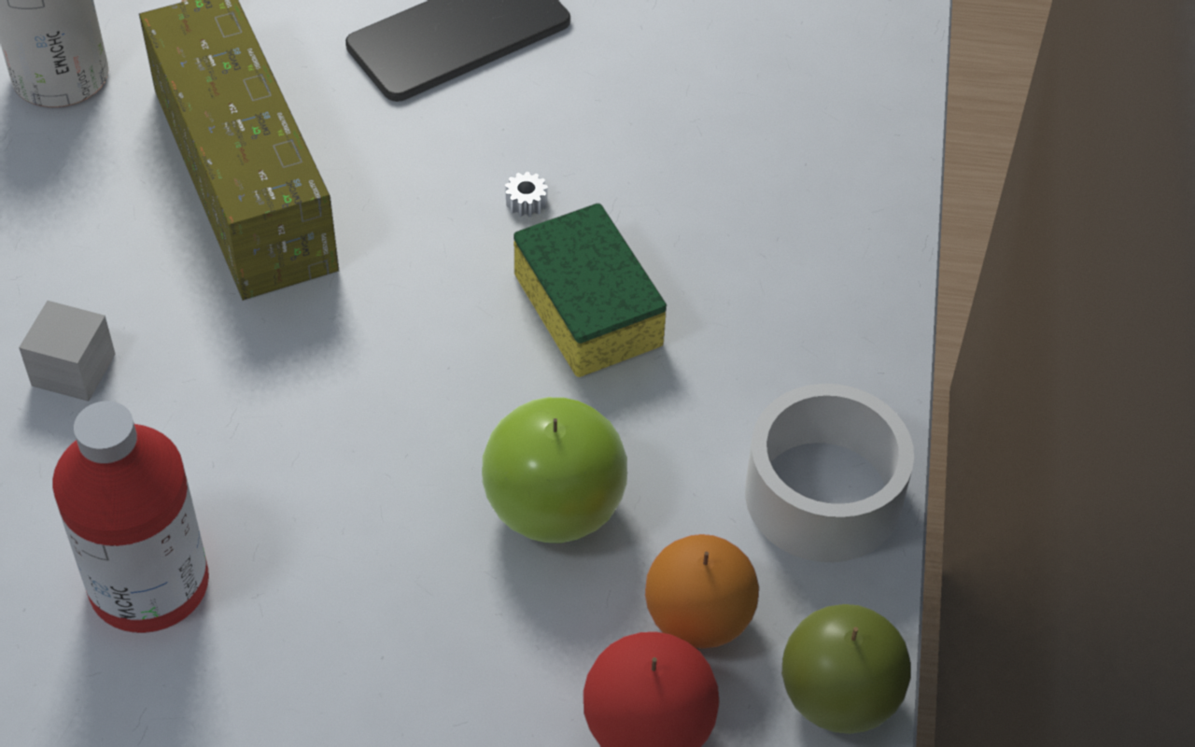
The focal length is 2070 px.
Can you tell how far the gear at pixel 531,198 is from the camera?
1.34 m

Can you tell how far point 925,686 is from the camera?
1.93 m

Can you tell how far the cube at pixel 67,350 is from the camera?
1.23 m

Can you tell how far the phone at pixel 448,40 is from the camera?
1.44 m

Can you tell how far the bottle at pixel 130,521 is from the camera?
1.07 m

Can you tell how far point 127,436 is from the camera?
1.05 m

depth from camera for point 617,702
1.07 m

